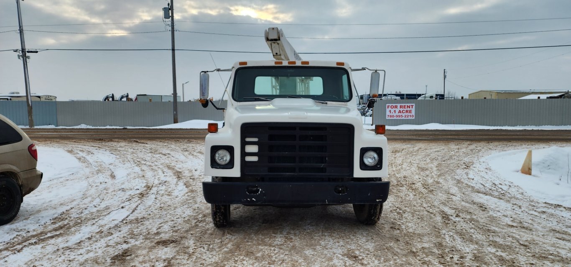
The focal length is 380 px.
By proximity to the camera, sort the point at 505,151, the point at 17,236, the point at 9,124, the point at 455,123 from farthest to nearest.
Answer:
1. the point at 455,123
2. the point at 505,151
3. the point at 9,124
4. the point at 17,236

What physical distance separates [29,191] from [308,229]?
4309 mm

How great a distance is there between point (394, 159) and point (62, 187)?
29.2 ft

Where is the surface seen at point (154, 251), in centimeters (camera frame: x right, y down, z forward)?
(-145, 131, 427)

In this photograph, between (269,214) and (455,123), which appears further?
(455,123)

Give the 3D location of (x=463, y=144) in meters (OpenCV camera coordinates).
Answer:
(7.25, 0.43, 15.62)

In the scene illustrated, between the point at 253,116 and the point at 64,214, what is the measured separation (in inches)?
144

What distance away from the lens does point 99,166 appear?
10672 millimetres

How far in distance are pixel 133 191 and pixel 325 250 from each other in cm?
477

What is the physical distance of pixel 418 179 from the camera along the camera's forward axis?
8.91 meters

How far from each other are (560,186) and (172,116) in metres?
28.1

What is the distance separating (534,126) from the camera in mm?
27750

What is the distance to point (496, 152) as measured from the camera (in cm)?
1280

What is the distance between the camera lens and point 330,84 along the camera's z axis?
5945 millimetres

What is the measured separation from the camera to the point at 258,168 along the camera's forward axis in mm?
4562

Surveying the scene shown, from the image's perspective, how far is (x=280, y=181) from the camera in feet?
15.2

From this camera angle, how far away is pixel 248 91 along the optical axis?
5.84 m

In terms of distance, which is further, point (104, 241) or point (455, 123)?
point (455, 123)

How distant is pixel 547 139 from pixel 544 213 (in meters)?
13.4

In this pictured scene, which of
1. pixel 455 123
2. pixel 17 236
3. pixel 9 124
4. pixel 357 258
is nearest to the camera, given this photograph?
pixel 357 258

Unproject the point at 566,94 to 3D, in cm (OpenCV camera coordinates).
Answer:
(2529, -348, 3459)

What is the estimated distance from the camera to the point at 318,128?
4.57 metres
